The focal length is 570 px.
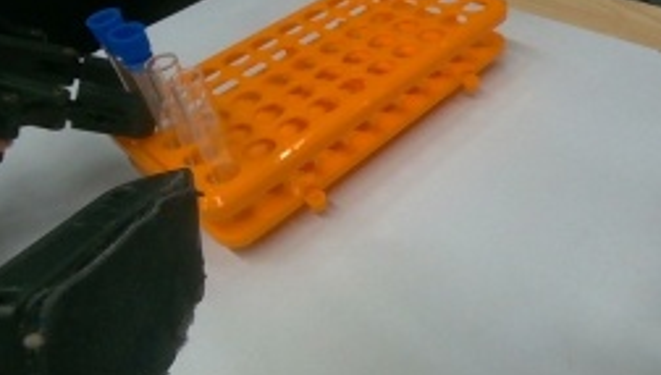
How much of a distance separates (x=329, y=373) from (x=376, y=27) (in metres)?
0.221

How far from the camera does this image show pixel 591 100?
0.347 m

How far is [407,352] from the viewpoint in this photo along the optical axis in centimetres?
25.4

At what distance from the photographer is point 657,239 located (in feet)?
0.862

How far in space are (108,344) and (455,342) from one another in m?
0.206

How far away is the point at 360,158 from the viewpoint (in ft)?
1.086

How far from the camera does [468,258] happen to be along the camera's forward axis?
11.14 inches

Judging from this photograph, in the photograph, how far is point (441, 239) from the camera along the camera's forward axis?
0.967 ft

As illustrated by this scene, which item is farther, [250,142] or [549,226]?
[250,142]

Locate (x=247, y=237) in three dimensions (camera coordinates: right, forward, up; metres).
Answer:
(-0.041, 0.304, -0.025)

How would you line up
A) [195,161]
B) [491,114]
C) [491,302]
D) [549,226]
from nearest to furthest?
[491,302] → [549,226] → [195,161] → [491,114]

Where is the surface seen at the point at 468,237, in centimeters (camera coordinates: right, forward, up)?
(7.2, 29.2, -2.6)

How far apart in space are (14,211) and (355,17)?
24.9 cm

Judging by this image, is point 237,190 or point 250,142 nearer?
point 237,190

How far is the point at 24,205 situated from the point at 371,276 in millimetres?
236

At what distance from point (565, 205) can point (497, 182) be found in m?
0.041

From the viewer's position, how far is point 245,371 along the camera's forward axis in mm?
269

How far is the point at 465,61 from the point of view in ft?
1.216

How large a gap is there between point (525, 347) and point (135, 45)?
0.225m

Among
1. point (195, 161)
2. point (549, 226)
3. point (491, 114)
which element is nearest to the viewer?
point (549, 226)

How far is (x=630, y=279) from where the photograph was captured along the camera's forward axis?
0.252m

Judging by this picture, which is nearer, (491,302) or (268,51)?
(491,302)

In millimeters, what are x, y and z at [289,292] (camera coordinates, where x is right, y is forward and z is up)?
(-19, 294, -52)
